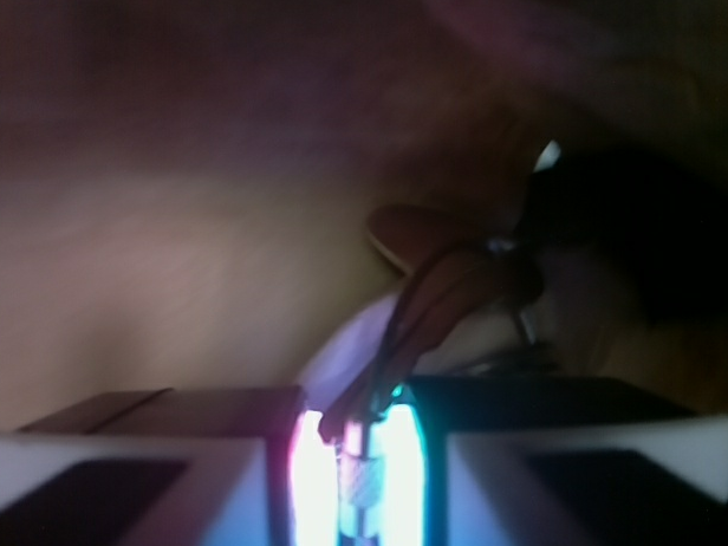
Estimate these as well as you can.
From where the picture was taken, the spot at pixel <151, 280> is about 2.9in away.
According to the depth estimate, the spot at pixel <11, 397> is 2.6in from the camera.
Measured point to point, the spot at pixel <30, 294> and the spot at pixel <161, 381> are 1.2in apart.
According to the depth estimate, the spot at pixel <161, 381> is 2.9in from the camera.
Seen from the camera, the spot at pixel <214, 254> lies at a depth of 3.1in.
